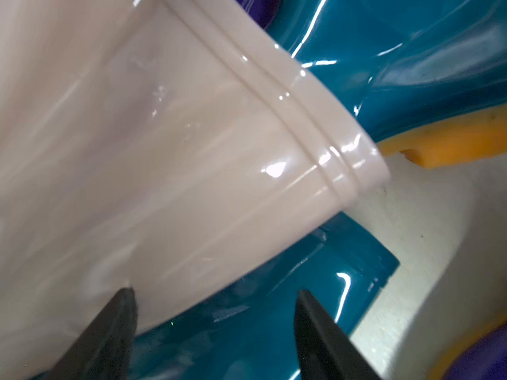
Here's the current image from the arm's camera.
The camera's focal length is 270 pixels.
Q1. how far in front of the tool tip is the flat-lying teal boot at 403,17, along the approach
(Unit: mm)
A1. 59

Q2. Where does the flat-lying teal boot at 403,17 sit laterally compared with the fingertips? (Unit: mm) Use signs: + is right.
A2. +77

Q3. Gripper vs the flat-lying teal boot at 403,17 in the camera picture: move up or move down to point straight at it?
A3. up

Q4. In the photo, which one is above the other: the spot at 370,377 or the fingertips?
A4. the fingertips

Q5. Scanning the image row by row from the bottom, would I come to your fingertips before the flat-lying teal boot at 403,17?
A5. yes

